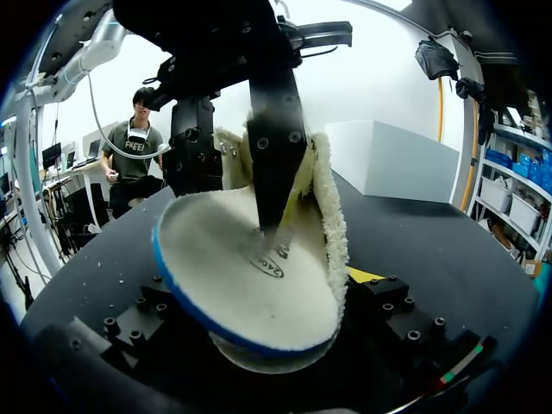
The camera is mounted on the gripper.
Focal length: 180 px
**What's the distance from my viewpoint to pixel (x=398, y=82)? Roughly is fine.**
Approximately 110 centimeters

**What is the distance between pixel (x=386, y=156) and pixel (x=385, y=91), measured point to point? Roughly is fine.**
Approximately 150 centimeters

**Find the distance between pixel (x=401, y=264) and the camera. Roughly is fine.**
Approximately 14 centimeters

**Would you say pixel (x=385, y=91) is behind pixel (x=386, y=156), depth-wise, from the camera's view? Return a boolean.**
True

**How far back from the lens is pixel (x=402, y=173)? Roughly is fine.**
Approximately 29 centimeters

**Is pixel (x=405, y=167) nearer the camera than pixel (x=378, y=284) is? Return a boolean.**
False

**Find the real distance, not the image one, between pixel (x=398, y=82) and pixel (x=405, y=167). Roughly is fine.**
Approximately 161 centimeters

